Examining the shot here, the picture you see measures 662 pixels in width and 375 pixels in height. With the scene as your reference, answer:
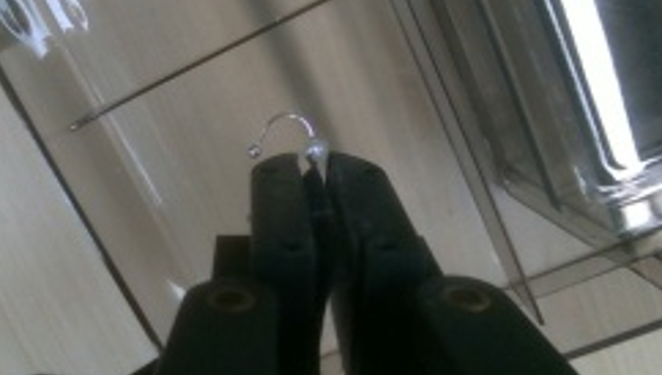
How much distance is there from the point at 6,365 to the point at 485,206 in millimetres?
177

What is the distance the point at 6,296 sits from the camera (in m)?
0.194

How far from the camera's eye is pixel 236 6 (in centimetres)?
17.8

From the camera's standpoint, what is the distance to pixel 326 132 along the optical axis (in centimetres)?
19.5

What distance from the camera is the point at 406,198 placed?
206 millimetres

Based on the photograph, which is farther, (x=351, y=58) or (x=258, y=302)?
(x=351, y=58)

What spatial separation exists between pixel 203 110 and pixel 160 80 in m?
0.017

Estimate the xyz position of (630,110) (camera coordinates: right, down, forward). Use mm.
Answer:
(97, -25, 207)

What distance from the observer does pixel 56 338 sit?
201mm

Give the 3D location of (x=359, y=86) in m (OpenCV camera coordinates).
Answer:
(0.009, -0.032, 0.192)

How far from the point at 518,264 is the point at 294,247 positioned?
15.9cm

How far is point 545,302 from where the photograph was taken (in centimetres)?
22.6

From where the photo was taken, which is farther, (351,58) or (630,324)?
(630,324)

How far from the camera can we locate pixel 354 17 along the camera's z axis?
185 millimetres

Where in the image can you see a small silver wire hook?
(315, 149)

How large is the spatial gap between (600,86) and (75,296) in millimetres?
188

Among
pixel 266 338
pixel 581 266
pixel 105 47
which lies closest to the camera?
pixel 266 338

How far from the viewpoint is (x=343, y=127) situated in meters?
0.195
